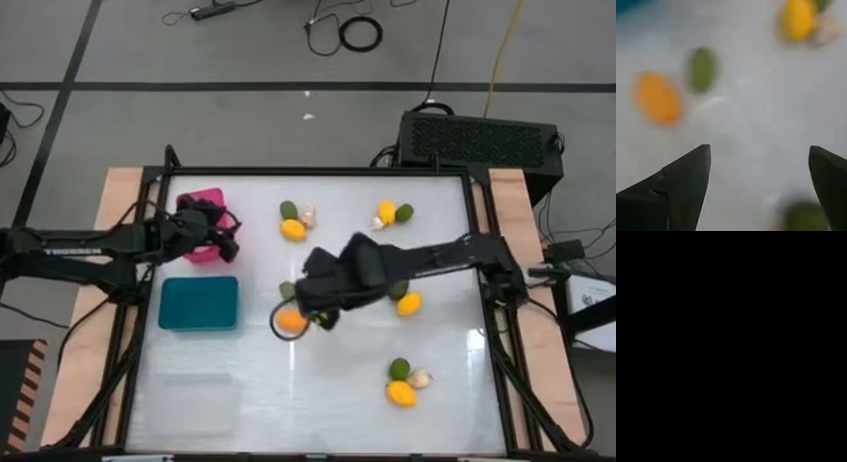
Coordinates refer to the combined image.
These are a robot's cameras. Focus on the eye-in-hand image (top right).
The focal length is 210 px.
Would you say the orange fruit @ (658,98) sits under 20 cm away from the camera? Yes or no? No
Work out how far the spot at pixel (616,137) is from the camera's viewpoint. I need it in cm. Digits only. 28.9
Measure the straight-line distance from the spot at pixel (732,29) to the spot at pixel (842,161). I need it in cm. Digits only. 28.8
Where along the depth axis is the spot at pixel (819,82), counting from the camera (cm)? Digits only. 33.9
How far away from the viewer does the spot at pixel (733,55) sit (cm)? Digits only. 32.1
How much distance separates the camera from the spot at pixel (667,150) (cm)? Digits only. 29.8
